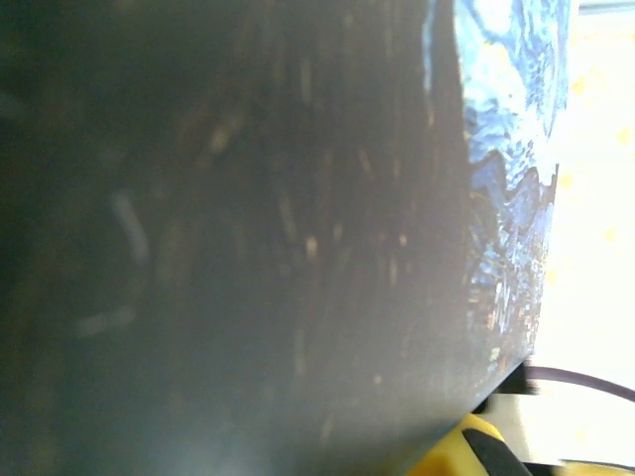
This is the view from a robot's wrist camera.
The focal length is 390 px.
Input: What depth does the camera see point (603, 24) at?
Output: 563 mm
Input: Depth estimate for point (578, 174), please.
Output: 565 mm
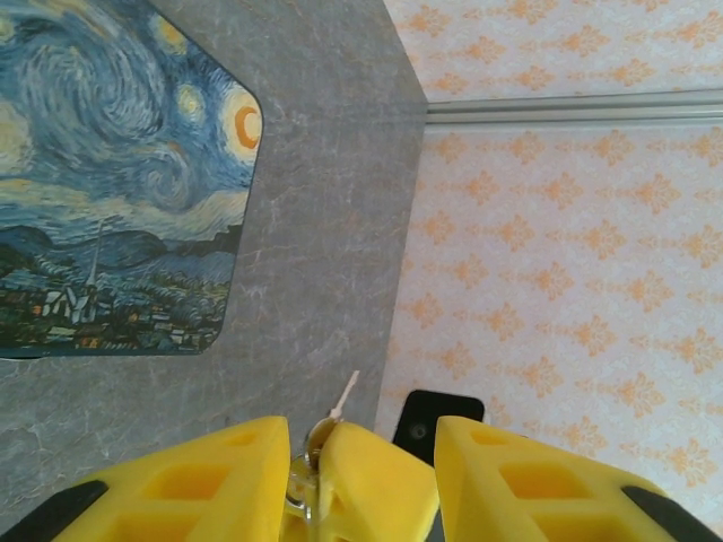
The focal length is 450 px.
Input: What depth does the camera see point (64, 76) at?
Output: 136 mm
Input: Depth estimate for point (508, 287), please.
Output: 686 mm
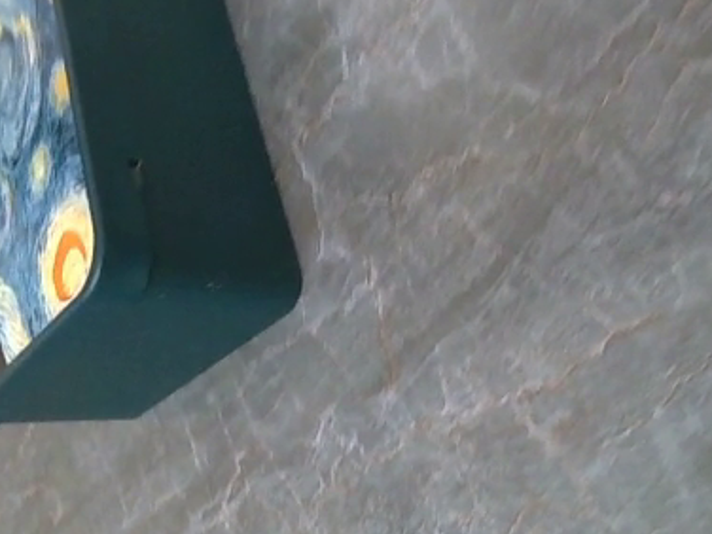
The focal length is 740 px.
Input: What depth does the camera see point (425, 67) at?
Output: 226 mm
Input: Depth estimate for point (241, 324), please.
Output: 250 mm
